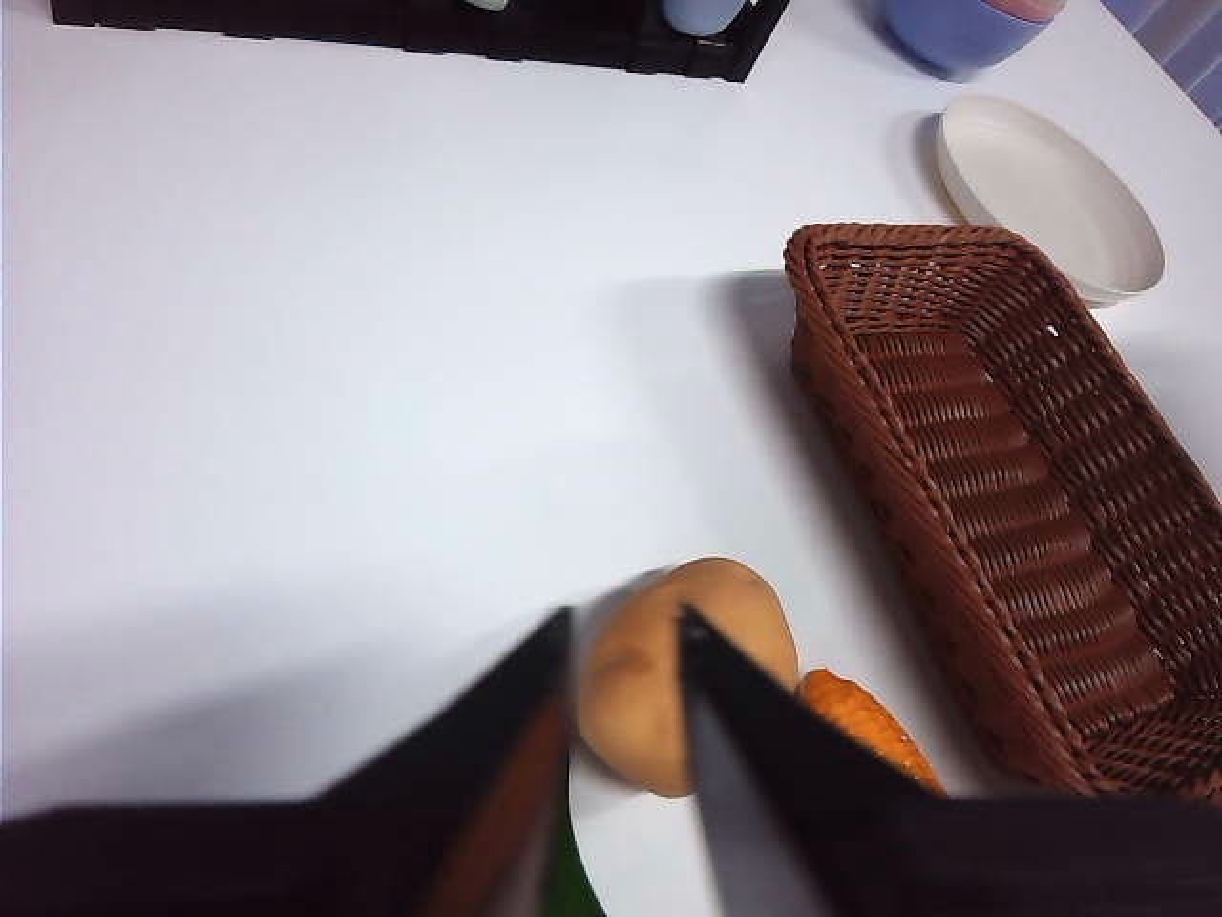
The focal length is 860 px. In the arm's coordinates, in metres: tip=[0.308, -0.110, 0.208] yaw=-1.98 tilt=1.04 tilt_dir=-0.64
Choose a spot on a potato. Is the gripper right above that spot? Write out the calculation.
Potato: at (657, 660)
Where the gripper would land: (416, 878)
Offset right in the image ≈ 0.060 m
Offset up in the image ≈ 0.058 m
Image right, in the arm's axes = (cos(yaw), sin(yaw)) = (cos(-1.98), sin(-1.98)) = (-0.398, -0.917)
Image up, in the arm's axes = (-sin(yaw), cos(yaw)) = (0.917, -0.398)
Move = offset right × image right + offset up × image up = 0.060 × (-0.398, -0.917) + 0.058 × (0.917, -0.398) = (0.029, -0.078) m
Target = tip + move = (0.308, -0.110) + (0.029, -0.078) = (0.337, -0.188) m
Distance to move = √(0.029² + (-0.078)²) = 0.083 m
Lined up (within 0.02 m)? 0.083 ≥ 0.02, so no
